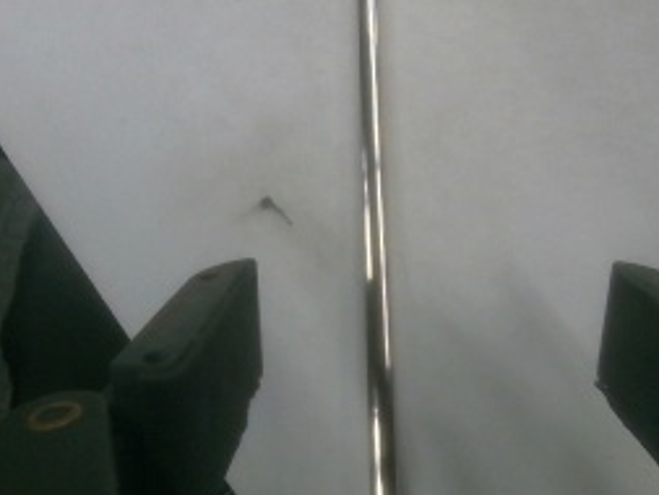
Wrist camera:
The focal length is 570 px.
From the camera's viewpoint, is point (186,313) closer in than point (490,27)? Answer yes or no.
Yes.

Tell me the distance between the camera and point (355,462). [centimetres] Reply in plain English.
Judging by eye, point (355,462) is 12.8 cm from the camera.

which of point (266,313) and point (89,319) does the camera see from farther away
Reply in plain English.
Of the pair point (266,313) and point (89,319), the one farther out is point (89,319).

